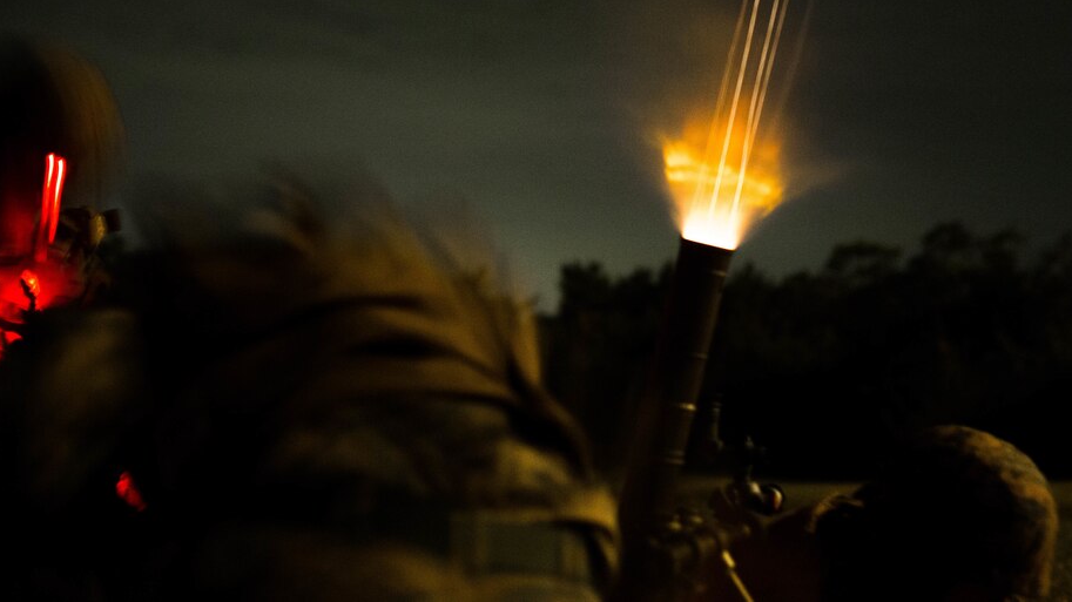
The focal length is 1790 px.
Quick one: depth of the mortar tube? approx. 7.9 ft
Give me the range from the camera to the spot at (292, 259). approx. 6.4 ft
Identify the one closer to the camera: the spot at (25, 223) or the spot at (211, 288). the spot at (211, 288)
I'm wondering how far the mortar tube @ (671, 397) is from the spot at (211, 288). approx. 2.4 ft
